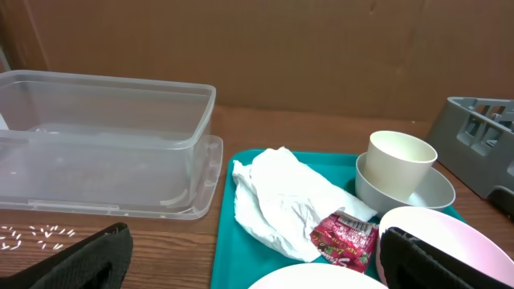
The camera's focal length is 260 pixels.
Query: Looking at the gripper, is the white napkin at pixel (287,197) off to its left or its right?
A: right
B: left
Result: A
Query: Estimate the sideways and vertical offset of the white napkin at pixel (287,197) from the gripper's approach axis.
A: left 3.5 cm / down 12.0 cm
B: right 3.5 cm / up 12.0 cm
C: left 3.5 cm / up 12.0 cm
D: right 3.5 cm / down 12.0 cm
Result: D
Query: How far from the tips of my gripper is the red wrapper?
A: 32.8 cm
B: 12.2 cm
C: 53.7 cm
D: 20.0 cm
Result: D
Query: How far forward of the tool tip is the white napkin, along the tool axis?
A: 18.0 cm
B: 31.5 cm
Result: A
